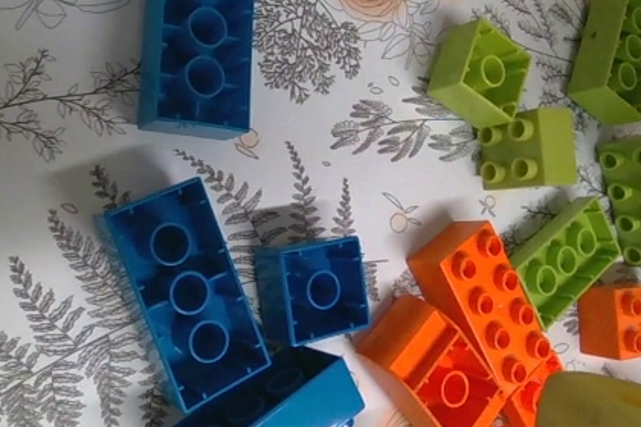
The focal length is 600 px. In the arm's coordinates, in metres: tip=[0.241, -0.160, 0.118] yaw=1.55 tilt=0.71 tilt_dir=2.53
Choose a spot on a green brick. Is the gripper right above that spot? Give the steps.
Green brick: pixel (479, 69)
Spot straight below the gripper: (99, 332)
Gap right in the picture: about 0.145 m
Gap up in the picture: about 0.095 m
Picture right, in the arm's axes = (cos(yaw), sin(yaw)) = (cos(1.55), sin(1.55)) = (0.021, 1.000)
Picture up, in the arm's axes = (-sin(yaw), cos(yaw)) = (-1.000, 0.021)
Move = gap right * picture right + gap up * picture up = 0.145 * (0.021, 1.000) + 0.095 * (-1.000, 0.021) = (-0.092, 0.147) m
New position = tip + move = (0.241, -0.160) + (-0.092, 0.147) = (0.149, -0.013) m
Length of the move = sqrt((-0.092)^2 + 0.147^2) = 0.173 m
Lined up (within 0.02 m)? 0.173 >= 0.02, so no
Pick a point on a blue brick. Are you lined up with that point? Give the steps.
Blue brick: pixel (310, 282)
Spot straight below the gripper: (99, 332)
Gap right in the picture: about 0.065 m
Gap up in the picture: about 0.013 m
Picture right, in the arm's axes = (cos(yaw), sin(yaw)) = (cos(1.55), sin(1.55)) = (0.021, 1.000)
Picture up, in the arm's axes = (-sin(yaw), cos(yaw)) = (-1.000, 0.021)
Move = gap right * picture right + gap up * picture up = 0.065 * (0.021, 1.000) + 0.013 * (-1.000, 0.021) = (-0.012, 0.065) m
New position = tip + move = (0.241, -0.160) + (-0.012, 0.065) = (0.229, -0.095) m
Length of the move = sqrt((-0.012)^2 + 0.065^2) = 0.066 m
Lined up (within 0.02 m)? 0.066 >= 0.02, so no
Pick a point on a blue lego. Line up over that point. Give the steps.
Blue lego: pixel (194, 89)
Spot straight below the gripper: (99, 332)
Gap right in the picture: about 0.026 m
Gap up in the picture: about 0.077 m
Picture right, in the arm's axes = (cos(yaw), sin(yaw)) = (cos(1.55), sin(1.55)) = (0.021, 1.000)
Picture up, in the arm's axes = (-sin(yaw), cos(yaw)) = (-1.000, 0.021)
Move = gap right * picture right + gap up * picture up = 0.026 * (0.021, 1.000) + 0.077 * (-1.000, 0.021) = (-0.076, 0.028) m
New position = tip + move = (0.241, -0.160) + (-0.076, 0.028) = (0.165, -0.132) m
Length of the move = sqrt((-0.076)^2 + 0.028^2) = 0.081 m
Already lined up (within 0.02 m)? 0.081 >= 0.02, so no
